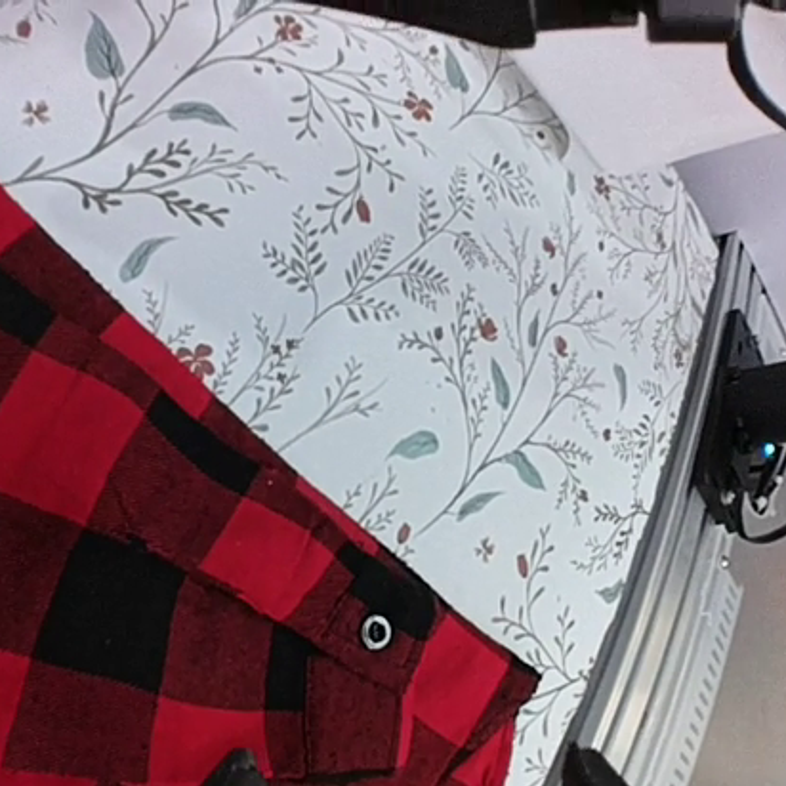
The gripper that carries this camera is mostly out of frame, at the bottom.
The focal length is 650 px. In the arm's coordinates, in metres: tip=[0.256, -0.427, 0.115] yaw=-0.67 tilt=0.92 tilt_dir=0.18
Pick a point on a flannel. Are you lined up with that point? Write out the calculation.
Flannel: at (81, 592)
Going straight down, the gripper lands at: (179, 685)
Error right in the picture ≈ -0.029 m
Error up in the picture ≈ 0.025 m
Picture right, in the arm's axes = (cos(yaw), sin(yaw)) = (cos(-0.67), sin(-0.67)) = (0.784, -0.621)
Picture up, in the arm's axes = (-sin(yaw), cos(yaw)) = (0.621, 0.784)
Move = error right × picture right + error up × picture up = -0.029 × (0.784, -0.621) + 0.025 × (0.621, 0.784) = (-0.007, 0.038) m
New position = tip + move = (0.256, -0.427) + (-0.007, 0.038) = (0.249, -0.389) m
Length of the move = √((-0.007)² + 0.038²) = 0.039 m
Lined up (within 0.02 m)? 0.039 ≥ 0.02, so no
